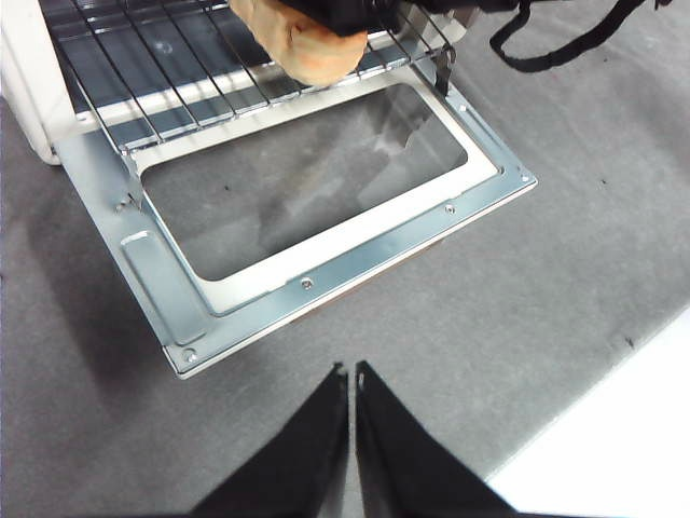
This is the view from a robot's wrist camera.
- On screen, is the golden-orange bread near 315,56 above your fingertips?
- yes
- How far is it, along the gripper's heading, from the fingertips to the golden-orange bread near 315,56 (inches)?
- ~7.4 inches
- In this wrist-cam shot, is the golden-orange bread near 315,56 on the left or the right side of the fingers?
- left
